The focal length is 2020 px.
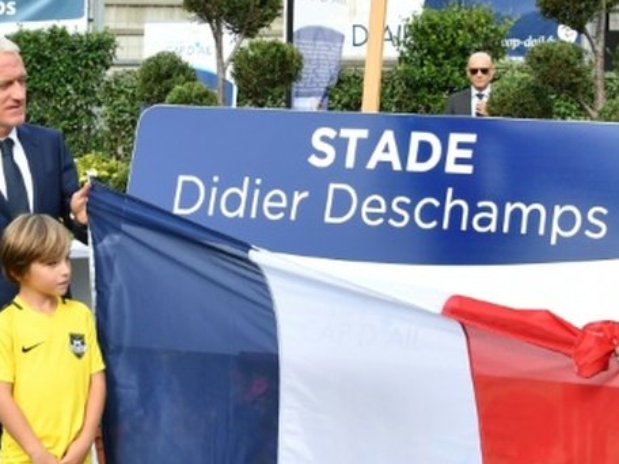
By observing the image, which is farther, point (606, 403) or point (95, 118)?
point (95, 118)

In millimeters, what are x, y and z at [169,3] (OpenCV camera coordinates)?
(-1574, -2562, 22777)

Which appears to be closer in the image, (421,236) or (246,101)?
(421,236)

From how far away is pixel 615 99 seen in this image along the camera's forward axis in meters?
7.04

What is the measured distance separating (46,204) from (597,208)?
1.69 metres

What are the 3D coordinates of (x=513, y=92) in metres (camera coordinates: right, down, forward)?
(0.71, -0.48, 6.98)

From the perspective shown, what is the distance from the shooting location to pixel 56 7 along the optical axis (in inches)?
738

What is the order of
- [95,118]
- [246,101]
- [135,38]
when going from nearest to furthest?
[246,101]
[95,118]
[135,38]

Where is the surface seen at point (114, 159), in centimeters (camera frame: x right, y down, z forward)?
(-176, -66, 1838)

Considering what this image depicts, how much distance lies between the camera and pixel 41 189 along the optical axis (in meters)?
6.07

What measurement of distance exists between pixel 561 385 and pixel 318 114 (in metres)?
1.11

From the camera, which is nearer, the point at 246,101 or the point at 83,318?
the point at 83,318

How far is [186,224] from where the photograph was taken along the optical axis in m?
5.38

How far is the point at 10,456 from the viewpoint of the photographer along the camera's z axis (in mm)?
5588

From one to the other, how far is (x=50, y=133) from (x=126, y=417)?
1.07 metres

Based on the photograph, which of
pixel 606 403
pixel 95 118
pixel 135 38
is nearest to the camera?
pixel 606 403

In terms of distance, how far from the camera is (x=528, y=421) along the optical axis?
5089 millimetres

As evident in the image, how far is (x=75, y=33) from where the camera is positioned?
18598 millimetres

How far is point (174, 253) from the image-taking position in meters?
5.41

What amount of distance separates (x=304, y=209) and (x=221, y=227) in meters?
0.25

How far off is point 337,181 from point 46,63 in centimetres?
1312

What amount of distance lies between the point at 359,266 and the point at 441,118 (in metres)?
0.47

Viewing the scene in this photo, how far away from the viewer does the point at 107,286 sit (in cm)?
554
